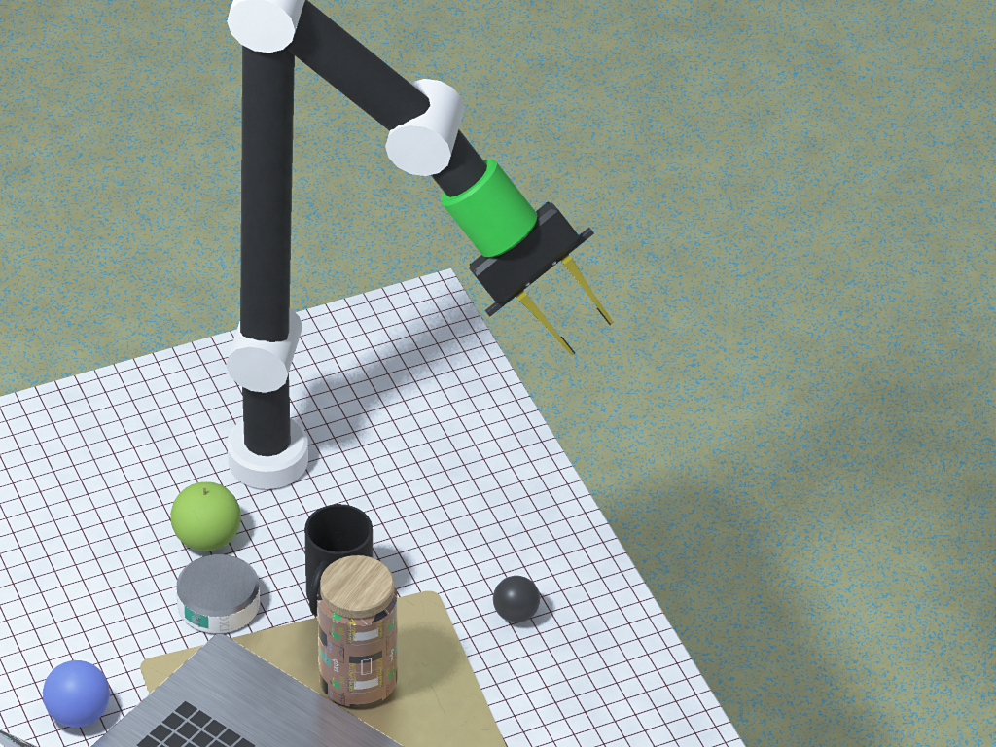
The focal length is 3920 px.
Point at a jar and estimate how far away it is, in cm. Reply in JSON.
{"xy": [357, 631], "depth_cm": 385.2}
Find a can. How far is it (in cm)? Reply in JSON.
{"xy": [218, 593], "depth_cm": 400.0}
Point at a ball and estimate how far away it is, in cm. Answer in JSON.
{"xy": [76, 693], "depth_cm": 387.1}
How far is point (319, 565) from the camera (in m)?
3.965
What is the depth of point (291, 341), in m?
4.041
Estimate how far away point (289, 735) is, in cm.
389.7
